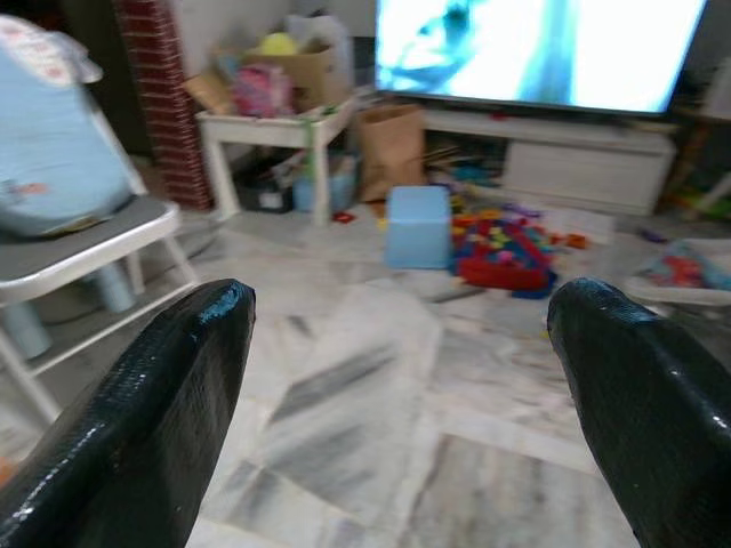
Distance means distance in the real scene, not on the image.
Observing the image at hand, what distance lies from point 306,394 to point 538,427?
0.535 meters

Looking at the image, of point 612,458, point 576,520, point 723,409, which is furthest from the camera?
point 576,520

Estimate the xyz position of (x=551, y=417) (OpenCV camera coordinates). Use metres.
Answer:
(0.424, 0.334, 1.048)

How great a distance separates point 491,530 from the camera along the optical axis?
2.792 ft

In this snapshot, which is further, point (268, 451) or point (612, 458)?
point (268, 451)

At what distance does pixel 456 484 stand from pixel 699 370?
95.9 cm

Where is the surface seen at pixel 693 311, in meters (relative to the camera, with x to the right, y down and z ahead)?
(0.794, 0.097, 1.107)

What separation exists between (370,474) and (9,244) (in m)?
0.852

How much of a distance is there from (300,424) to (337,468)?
138mm

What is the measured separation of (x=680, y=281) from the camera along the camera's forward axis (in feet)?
3.880

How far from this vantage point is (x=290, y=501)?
0.890m

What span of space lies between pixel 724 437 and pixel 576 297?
0.122 ft

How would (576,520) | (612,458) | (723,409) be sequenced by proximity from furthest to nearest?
(576,520)
(612,458)
(723,409)

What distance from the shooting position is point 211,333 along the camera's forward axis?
75mm

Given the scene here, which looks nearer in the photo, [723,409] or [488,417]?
[723,409]

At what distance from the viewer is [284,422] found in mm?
1036

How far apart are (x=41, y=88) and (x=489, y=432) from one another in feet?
3.929

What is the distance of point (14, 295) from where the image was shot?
810mm

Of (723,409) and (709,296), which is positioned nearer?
(723,409)

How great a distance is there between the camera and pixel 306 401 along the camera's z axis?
1.088 m

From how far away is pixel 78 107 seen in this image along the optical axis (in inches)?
39.37

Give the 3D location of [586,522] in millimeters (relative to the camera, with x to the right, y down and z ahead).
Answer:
(415, 470, 860)

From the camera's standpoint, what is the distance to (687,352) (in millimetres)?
67
